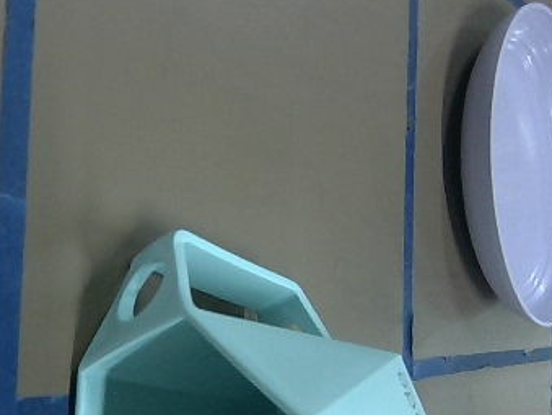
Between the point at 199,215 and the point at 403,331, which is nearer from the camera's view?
the point at 199,215

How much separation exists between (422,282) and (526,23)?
0.621 feet

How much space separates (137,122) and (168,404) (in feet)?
0.301

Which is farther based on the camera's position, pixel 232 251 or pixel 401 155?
pixel 401 155

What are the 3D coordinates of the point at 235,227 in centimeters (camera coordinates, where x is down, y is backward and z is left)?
(0.7, -27.9, 1.5)

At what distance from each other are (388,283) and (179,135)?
0.160m

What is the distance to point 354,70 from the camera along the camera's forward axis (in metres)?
0.357

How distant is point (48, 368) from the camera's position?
8.08 inches

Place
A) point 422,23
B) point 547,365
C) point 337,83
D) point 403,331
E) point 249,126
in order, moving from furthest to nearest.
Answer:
point 547,365, point 422,23, point 403,331, point 337,83, point 249,126

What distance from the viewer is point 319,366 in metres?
0.210

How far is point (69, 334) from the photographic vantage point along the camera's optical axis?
8.35 inches

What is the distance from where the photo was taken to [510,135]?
1.659 feet

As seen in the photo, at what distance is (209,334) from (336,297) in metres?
0.153

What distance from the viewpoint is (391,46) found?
0.389m

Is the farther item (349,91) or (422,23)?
(422,23)

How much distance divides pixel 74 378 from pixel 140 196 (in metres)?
0.062

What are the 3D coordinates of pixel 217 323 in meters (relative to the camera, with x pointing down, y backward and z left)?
(0.030, -0.197, 0.015)

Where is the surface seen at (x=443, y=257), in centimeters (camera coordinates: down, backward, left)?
(2.8, -42.9, -9.2)

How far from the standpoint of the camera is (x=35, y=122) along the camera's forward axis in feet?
0.681

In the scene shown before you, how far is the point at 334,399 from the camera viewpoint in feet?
0.637

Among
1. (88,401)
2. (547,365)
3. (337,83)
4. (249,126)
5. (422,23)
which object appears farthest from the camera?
(547,365)

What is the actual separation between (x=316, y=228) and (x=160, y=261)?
115mm

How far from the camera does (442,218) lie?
430 mm
